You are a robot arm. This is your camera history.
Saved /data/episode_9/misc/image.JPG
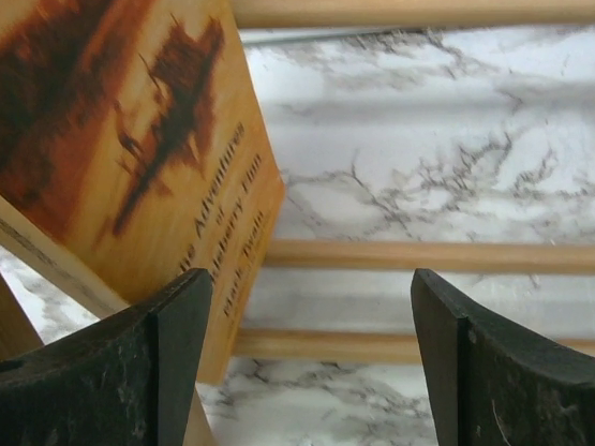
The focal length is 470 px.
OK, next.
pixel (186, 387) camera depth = 4.9 inches
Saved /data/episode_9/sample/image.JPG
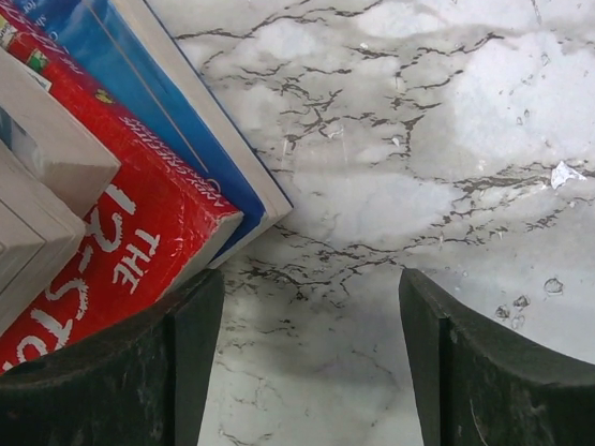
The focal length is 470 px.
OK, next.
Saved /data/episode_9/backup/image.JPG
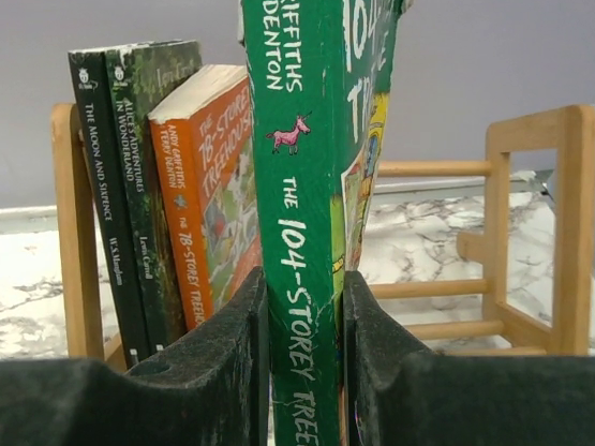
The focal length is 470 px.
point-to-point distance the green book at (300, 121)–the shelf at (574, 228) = 11.3 inches
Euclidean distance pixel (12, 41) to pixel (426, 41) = 14.8 inches
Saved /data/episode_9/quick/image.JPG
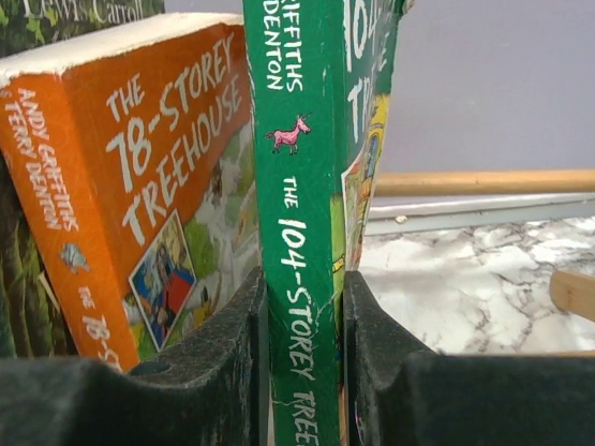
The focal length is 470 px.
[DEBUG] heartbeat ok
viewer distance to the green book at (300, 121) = 4.2 inches
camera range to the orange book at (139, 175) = 5.8 inches
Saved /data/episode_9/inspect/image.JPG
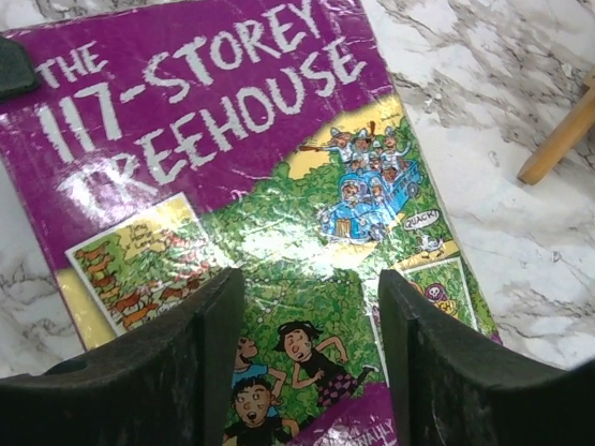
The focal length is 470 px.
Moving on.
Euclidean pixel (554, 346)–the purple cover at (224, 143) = 9.9 inches
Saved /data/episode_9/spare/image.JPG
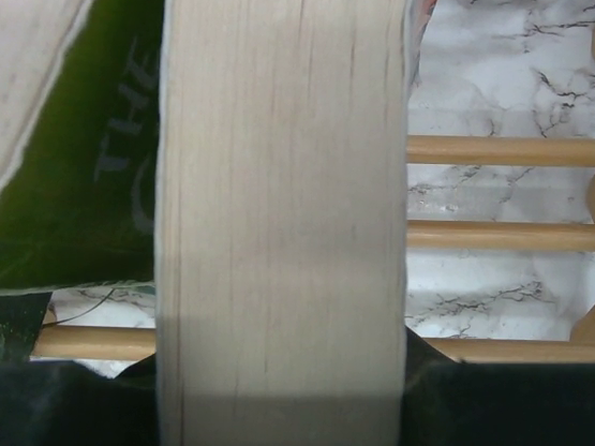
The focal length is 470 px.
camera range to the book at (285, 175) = 2.4 inches
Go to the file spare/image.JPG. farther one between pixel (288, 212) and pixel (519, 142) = pixel (519, 142)
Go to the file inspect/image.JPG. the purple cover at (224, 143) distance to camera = 6.2 inches
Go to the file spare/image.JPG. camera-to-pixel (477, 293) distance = 11.2 inches
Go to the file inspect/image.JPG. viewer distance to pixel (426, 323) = 3.7 inches
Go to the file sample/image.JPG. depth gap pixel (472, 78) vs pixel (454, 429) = 2.7 inches
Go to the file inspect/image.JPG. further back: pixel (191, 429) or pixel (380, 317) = pixel (380, 317)
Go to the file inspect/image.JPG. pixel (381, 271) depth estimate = 6.2 inches
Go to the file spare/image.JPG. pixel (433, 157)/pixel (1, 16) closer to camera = pixel (1, 16)
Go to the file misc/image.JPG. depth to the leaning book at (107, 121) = 4.5 inches
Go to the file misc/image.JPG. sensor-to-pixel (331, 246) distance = 9.3 inches
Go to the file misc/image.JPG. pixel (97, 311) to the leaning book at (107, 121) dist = 2.1 inches
